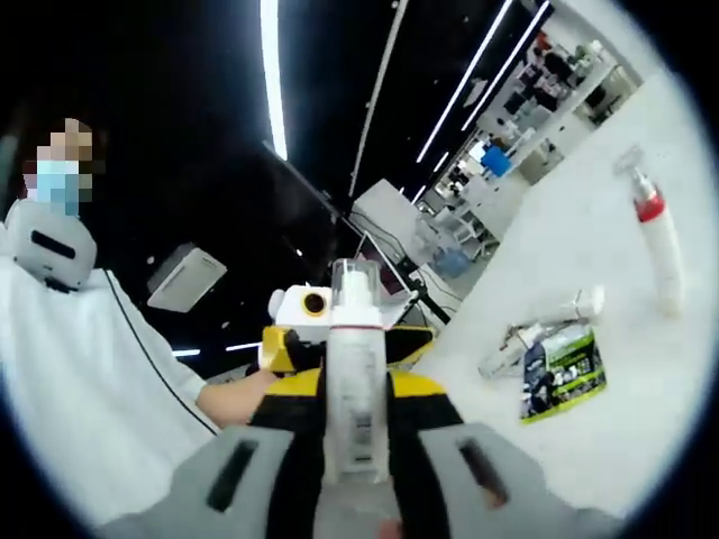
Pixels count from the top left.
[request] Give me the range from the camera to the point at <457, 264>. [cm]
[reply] about 350.0cm
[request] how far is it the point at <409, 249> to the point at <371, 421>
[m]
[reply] about 4.710m
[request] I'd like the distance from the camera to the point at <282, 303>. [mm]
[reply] about 231mm
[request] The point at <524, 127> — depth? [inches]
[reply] about 136.2in
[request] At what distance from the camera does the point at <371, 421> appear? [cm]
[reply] about 8.8cm
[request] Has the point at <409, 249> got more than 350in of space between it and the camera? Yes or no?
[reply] no
